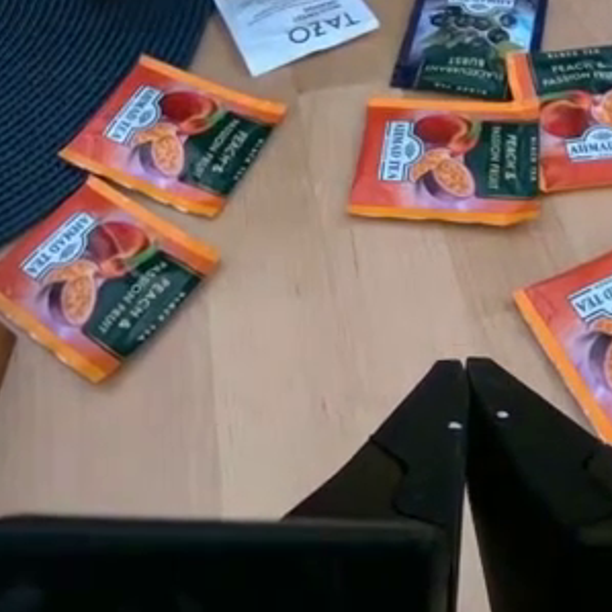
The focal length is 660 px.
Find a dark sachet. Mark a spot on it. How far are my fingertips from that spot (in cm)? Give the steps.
Where the fingertips would meet: at (452, 392), depth ≈ 11.0 cm
Dark sachet: at (477, 21), depth ≈ 32.0 cm
Forward = object depth − fingertip depth = 32.0 − 11.0 = 21.0 cm
Right of the fingertips ≈ 3.2 cm
Down from the fingertips ≈ -14.2 cm
Distance = √(forward² + right² + down²) = √(21.0² + 3.2² + (-14.2)²) = 25.6 cm
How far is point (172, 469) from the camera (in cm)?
21.7
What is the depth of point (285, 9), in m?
0.333
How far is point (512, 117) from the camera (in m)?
0.286
